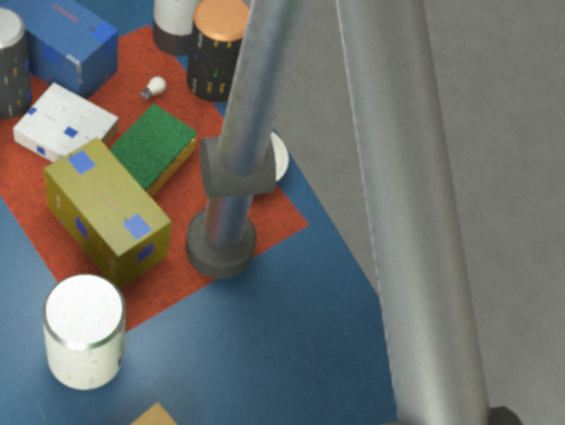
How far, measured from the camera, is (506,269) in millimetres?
2105

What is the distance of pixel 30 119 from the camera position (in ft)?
3.453

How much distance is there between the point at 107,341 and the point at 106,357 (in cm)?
3.5

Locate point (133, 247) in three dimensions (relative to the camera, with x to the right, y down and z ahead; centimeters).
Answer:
(-14.5, 3.4, 94.0)

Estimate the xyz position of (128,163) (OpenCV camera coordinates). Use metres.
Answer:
(-0.165, -0.053, 1.033)

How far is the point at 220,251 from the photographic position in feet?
3.275

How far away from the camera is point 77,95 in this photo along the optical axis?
3.561 ft

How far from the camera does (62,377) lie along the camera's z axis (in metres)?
0.922

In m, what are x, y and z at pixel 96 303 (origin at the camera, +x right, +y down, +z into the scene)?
(-0.167, 0.082, 0.868)

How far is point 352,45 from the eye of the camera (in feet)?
1.563

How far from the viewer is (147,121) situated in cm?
106.4

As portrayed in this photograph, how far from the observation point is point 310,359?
99.4 centimetres

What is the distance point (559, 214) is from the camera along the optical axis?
2198 millimetres
